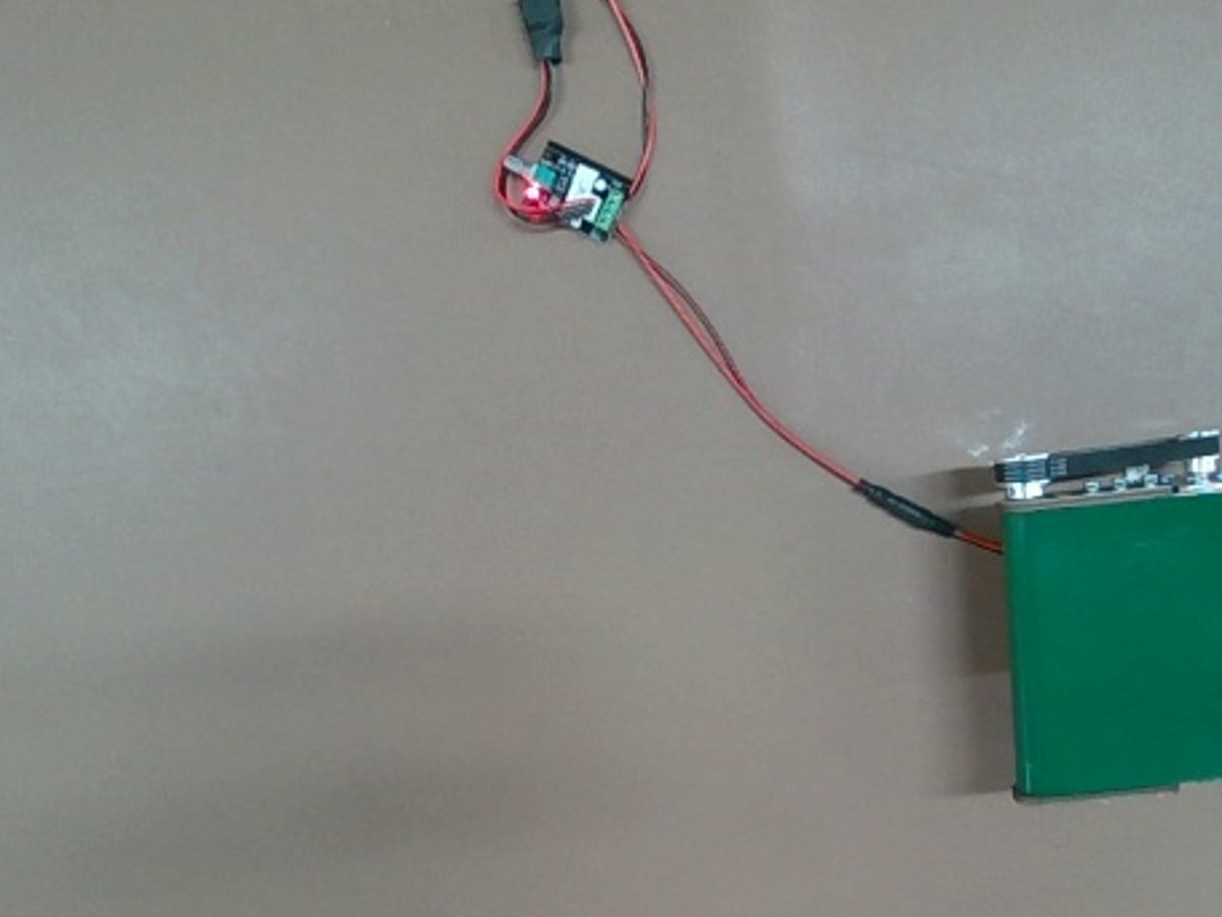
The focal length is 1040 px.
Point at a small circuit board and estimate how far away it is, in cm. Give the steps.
Pixel: (564, 175)
Opposite edges: (531, 169), (619, 213)
Span in the image = √((619 - 531)² + (213 - 169)²) = 98 px
Actual span ≈ 5.2 cm
Depth = focal length · actual span / span in the image = 1040 · 5.2 / 98 = 55.2 cm
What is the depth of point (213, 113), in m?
0.55
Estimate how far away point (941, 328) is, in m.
0.56
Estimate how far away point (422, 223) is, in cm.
55.5
